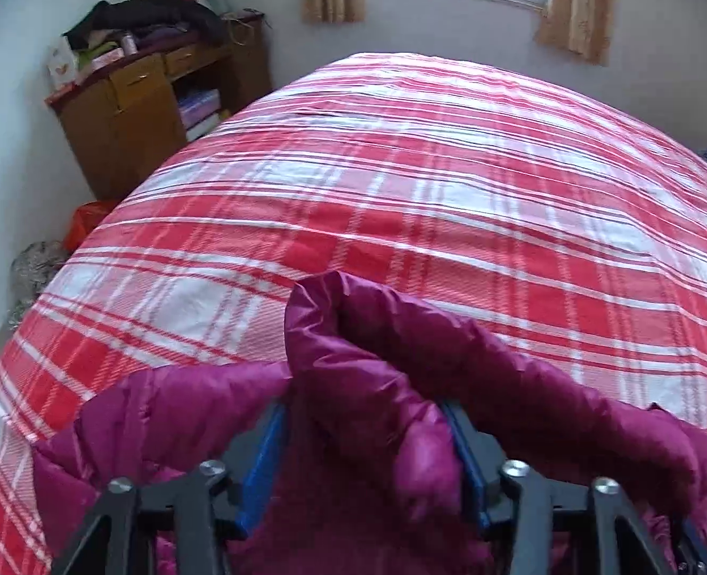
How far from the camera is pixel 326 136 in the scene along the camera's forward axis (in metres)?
0.357

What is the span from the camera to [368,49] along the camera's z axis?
1.476m

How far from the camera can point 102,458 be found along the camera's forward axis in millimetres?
107

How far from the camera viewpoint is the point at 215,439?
0.398ft

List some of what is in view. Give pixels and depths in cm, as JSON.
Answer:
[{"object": "wooden desk", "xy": [128, 111], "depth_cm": 94.5}]

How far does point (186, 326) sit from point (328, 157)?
21.8 cm

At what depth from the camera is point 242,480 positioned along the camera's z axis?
6.6cm

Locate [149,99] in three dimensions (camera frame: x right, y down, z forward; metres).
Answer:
(-0.841, -0.810, 1.020)

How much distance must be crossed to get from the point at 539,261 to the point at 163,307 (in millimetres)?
267

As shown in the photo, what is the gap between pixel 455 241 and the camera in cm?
22.7

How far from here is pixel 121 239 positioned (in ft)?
0.857

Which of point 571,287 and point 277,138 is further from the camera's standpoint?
point 277,138

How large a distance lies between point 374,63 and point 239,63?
4.008 feet

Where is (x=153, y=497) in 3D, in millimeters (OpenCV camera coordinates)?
(-51, 51, 59)

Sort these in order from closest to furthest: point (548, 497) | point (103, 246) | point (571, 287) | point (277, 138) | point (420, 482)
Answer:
point (548, 497)
point (420, 482)
point (571, 287)
point (103, 246)
point (277, 138)

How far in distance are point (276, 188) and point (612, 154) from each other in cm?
49.7

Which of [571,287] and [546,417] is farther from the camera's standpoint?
[571,287]

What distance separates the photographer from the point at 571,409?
10.0cm
